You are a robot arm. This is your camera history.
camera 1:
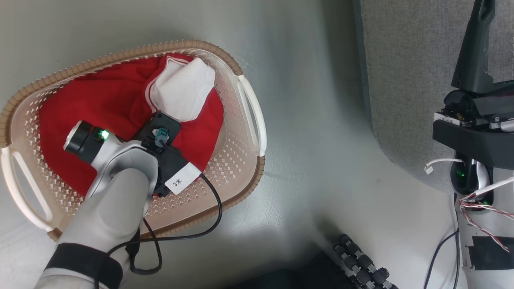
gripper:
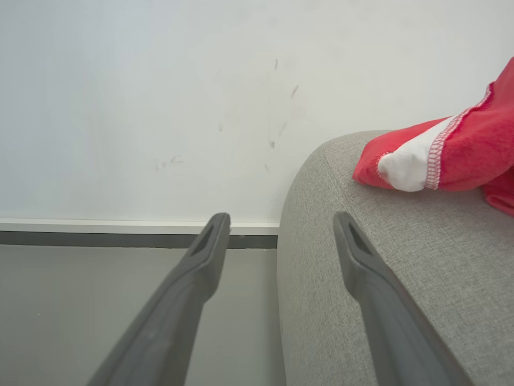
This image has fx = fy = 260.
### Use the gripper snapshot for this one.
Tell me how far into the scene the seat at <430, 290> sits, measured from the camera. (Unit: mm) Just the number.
117

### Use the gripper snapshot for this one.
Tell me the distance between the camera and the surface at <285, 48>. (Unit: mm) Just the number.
391

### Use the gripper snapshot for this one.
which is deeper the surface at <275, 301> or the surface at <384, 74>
surface at <275, 301>

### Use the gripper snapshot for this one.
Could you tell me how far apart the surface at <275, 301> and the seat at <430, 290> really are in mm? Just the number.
395

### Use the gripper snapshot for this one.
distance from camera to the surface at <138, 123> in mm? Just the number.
457

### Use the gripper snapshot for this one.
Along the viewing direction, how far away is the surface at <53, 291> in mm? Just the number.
497

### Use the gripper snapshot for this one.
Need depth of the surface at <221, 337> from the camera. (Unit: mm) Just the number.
423

